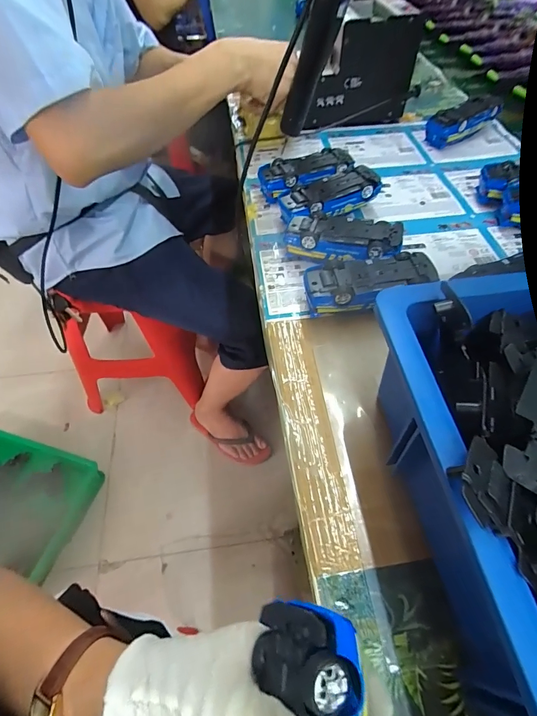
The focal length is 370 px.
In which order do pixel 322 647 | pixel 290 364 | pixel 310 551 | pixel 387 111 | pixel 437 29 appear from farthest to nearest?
pixel 437 29, pixel 387 111, pixel 290 364, pixel 310 551, pixel 322 647

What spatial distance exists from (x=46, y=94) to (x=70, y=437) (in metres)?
0.952

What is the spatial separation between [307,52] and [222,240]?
2.128ft

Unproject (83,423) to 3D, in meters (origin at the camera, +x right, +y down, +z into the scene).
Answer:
(-0.562, 0.198, 1.130)

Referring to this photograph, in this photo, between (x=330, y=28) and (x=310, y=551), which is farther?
(x=330, y=28)

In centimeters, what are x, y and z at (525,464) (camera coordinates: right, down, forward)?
(13.3, 5.5, 19.3)

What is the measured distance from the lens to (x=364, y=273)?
38.0 centimetres

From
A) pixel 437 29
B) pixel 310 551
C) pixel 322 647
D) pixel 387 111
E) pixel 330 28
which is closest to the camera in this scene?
pixel 322 647

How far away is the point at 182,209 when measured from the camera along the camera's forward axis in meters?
0.914

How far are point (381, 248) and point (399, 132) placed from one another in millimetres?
387

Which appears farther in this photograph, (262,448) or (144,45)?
(262,448)

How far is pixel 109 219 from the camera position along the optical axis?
2.258 feet

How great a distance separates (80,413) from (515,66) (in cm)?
138.2

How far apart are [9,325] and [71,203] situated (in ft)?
3.596

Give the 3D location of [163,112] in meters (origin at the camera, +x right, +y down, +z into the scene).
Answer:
(-0.133, -0.309, 0.470)

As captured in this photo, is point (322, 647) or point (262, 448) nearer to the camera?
point (322, 647)

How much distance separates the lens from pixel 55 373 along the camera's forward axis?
1214 millimetres

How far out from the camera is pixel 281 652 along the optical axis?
16.6cm

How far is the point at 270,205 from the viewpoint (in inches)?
20.30

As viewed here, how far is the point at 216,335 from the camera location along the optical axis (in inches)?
29.13

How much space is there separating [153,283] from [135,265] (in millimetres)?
47

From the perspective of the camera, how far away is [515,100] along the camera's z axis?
0.729 metres

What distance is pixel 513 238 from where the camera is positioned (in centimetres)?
46.7
